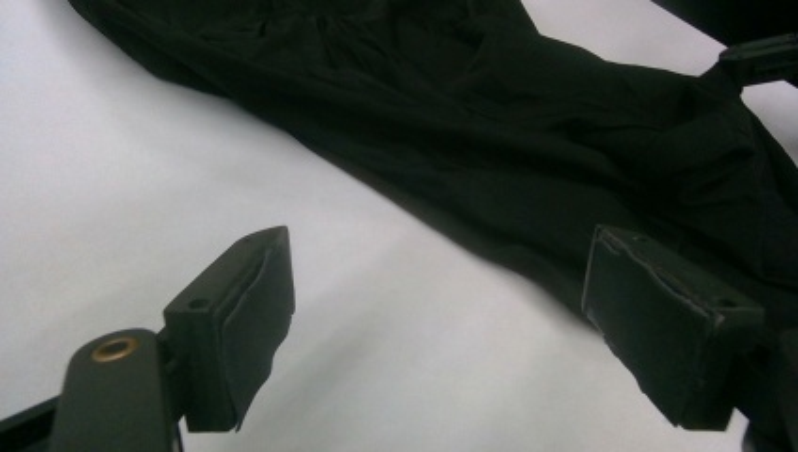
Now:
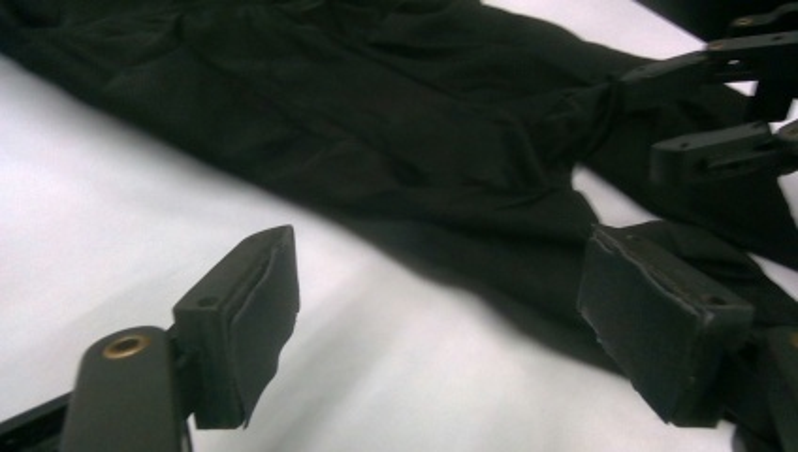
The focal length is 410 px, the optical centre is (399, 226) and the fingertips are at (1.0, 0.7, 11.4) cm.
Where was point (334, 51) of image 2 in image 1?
[383, 65]
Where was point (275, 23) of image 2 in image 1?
[340, 35]
